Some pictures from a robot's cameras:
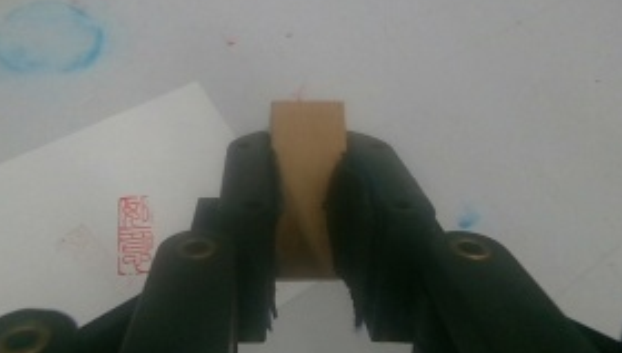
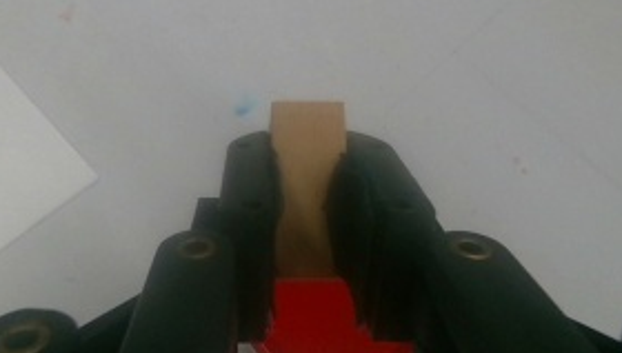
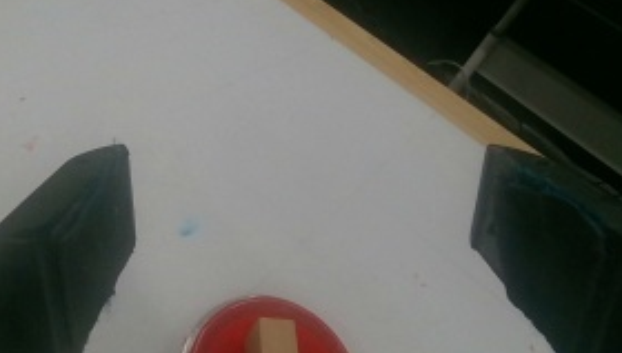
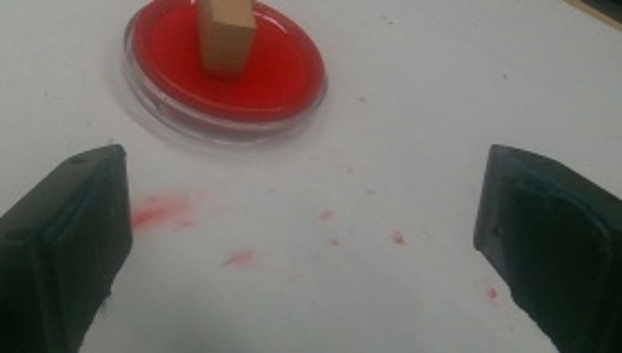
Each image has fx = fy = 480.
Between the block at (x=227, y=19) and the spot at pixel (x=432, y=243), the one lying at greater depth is the spot at pixel (x=432, y=243).
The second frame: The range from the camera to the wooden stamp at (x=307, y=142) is 11.0 cm.
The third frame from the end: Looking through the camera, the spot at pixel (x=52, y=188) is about 18.0 cm away.
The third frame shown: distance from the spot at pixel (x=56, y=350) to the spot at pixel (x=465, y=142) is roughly 39.3 cm
